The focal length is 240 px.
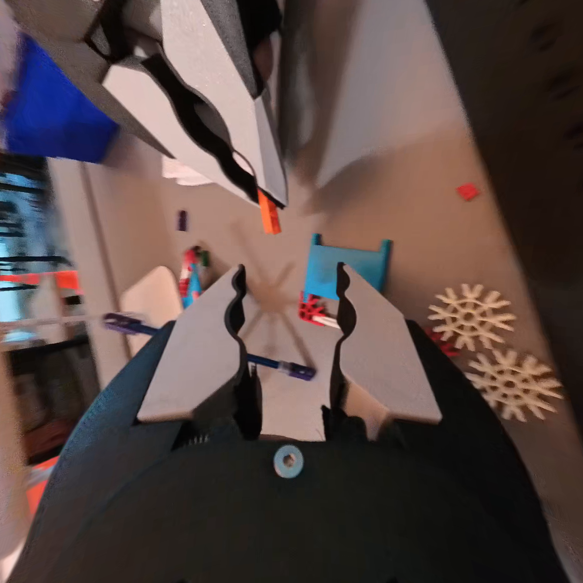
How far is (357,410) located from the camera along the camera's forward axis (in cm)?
6.8

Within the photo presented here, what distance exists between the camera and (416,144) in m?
0.147

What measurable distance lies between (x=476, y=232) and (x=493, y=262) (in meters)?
0.019

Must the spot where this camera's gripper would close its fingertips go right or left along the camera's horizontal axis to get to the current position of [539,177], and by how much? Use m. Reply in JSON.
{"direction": "right", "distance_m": 0.108}

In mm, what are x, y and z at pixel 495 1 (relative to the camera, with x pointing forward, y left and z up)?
(106, -88, 126)

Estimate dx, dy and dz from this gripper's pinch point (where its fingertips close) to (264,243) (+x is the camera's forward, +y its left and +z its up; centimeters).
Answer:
(7.1, 2.5, 2.8)

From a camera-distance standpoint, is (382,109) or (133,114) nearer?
(133,114)

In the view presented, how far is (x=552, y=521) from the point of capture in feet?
0.429

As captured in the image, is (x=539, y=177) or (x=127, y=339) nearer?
(x=539, y=177)

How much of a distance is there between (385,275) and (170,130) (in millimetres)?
150

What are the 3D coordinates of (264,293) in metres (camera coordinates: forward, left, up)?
(0.230, 0.026, -0.002)

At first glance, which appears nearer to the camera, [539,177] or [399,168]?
[539,177]

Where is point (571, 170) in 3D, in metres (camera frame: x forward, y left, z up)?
(0.099, -0.114, 0.049)

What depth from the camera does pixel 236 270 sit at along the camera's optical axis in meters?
0.124

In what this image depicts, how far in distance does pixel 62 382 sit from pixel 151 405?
1472mm

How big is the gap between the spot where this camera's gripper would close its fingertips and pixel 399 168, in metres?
0.092

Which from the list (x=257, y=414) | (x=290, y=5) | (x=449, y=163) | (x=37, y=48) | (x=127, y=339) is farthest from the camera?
(x=127, y=339)

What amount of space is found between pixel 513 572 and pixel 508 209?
0.451 feet

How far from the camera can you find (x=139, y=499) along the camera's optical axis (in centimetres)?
4.4

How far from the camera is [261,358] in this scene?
0.629 feet

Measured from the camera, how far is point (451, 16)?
119 mm

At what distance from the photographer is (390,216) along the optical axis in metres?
0.160

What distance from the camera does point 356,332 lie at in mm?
86

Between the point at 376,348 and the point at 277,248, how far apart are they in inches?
5.97

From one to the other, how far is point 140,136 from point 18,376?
1.385 meters

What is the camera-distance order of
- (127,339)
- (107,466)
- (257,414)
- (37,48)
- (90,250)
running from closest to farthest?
(107,466) → (257,414) → (37,48) → (127,339) → (90,250)

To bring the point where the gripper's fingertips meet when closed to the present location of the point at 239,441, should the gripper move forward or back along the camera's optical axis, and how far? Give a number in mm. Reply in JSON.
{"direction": "back", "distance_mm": 96}
